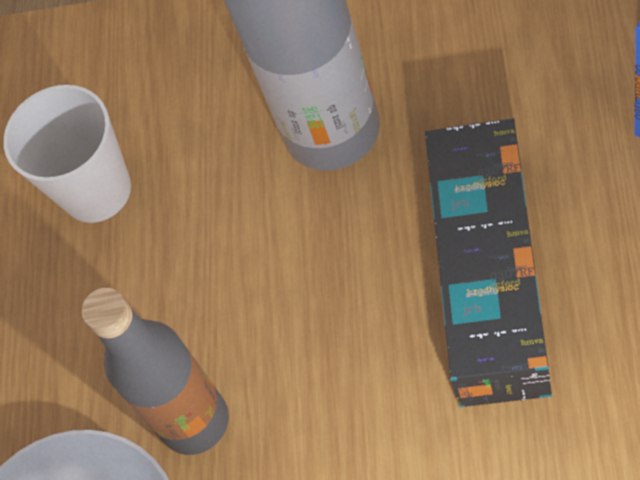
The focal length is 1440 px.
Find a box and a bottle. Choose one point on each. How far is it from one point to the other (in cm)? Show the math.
Box: at (486, 265), depth ≈ 111.5 cm
Bottle: at (157, 375), depth ≈ 103.1 cm
Gap in the image plane ≈ 25.7 cm
Depth gap = 111.5 − 103.1 = 8.4 cm
Straight-line distance = √(gap in the image plane² + depth gap²) = √(25.7² + 8.4²) = 27.0 cm
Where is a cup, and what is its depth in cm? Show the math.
Pixel: (65, 144)
Opposite edges: (22, 104), (129, 193)
Apparent span = √((129 − 22)² + (193 − 104)²) = 139 px
Physical span ≈ 12.4 cm
Depth = focal length × physical span / apparent span = 1440 × 12.4 / 139 = 128.5 cm
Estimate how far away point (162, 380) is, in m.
1.036
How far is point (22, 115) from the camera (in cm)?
122.1
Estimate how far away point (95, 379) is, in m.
1.209
